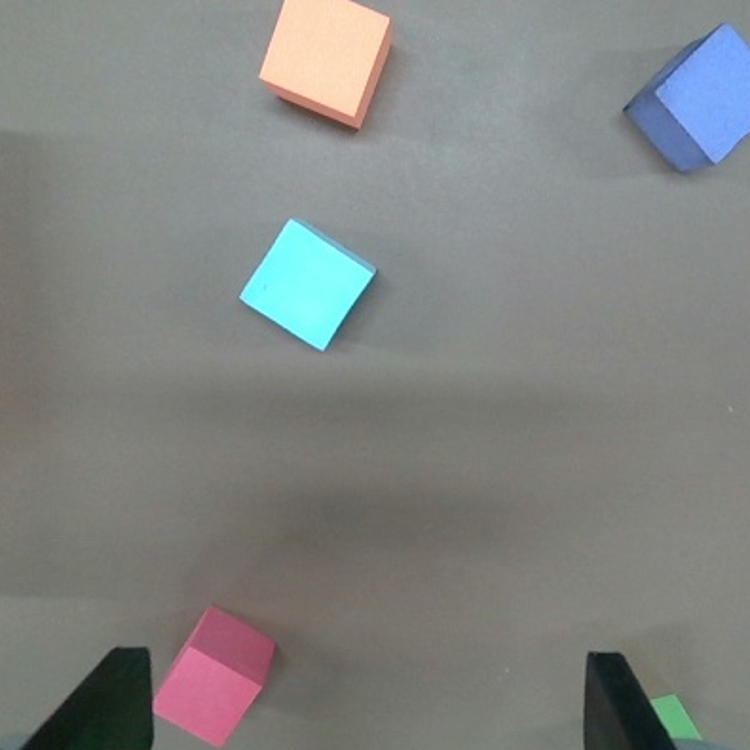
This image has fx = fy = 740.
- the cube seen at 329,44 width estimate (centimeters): 6.4
